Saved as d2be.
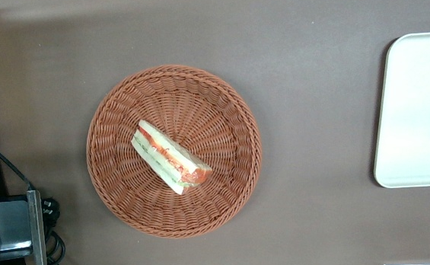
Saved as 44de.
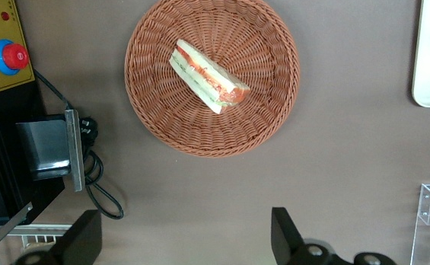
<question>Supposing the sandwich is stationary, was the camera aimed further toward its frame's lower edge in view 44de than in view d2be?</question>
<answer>yes</answer>
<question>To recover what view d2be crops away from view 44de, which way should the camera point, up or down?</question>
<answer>down</answer>
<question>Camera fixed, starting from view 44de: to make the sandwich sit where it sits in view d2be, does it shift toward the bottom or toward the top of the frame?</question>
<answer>toward the bottom</answer>
